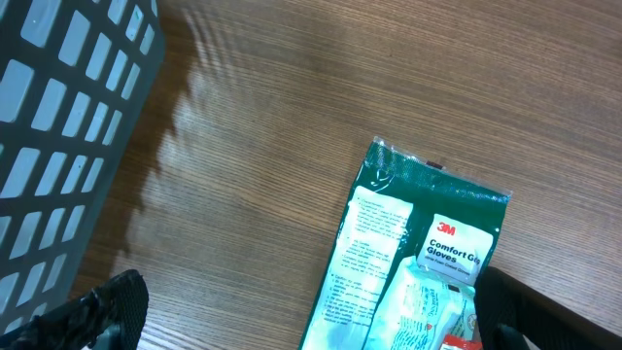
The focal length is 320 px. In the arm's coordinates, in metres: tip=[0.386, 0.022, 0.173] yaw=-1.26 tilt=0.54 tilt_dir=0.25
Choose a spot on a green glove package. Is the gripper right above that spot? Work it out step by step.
Green glove package: at (422, 219)
Spot straight below the gripper: (302, 231)
Error right in the image ≈ 0.103 m
Error up in the image ≈ 0.012 m
Image right, in the arm's axes = (cos(yaw), sin(yaw)) = (cos(-1.26), sin(-1.26)) = (0.306, -0.952)
Image up, in the arm's axes = (-sin(yaw), cos(yaw)) = (0.952, 0.306)
Move = error right * image right + error up * image up = 0.103 * (0.306, -0.952) + 0.012 * (0.952, 0.306) = (0.043, -0.094) m
Target = tip + move = (0.386, 0.022) + (0.043, -0.094) = (0.429, -0.072) m
Distance to move = sqrt(0.043^2 + (-0.094)^2) = 0.103 m
Lined up (within 0.02 m)? 0.103 >= 0.02, so no
